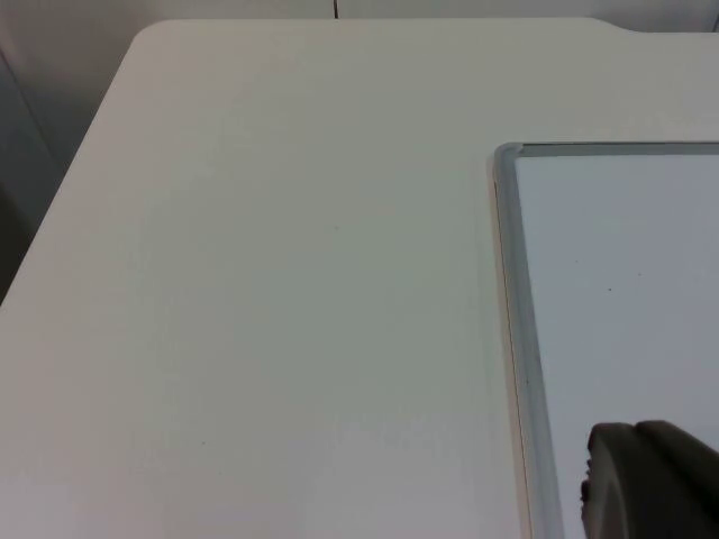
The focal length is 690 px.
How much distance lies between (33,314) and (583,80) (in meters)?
0.524

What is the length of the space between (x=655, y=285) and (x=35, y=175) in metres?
0.808

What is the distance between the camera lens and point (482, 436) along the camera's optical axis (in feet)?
1.393

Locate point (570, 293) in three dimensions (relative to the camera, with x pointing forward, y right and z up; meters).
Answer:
(0.495, 0.148, -0.008)

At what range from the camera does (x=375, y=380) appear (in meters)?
0.452

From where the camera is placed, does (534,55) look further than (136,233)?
Yes

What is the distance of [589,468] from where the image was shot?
0.407 m

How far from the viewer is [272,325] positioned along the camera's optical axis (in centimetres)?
48.4

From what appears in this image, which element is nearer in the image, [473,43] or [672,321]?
[672,321]

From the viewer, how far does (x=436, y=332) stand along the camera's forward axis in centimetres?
47.6

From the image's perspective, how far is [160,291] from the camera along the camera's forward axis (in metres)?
0.506

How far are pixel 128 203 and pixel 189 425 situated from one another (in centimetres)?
22.2

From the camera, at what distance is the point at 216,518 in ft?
1.293

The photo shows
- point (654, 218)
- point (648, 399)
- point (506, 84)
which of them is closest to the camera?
point (648, 399)

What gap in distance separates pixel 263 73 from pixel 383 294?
1.018 ft

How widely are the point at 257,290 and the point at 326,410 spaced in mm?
115

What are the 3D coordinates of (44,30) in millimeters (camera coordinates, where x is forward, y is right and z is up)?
(773, -355, 280)

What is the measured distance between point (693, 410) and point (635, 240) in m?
0.146

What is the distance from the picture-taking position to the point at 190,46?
0.724 meters

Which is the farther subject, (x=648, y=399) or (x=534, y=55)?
(x=534, y=55)

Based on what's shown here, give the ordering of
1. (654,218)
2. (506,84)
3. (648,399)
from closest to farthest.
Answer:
(648,399)
(654,218)
(506,84)

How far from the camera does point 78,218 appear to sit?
55.9cm

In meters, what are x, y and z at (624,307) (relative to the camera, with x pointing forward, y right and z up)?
(0.486, 0.182, -0.018)
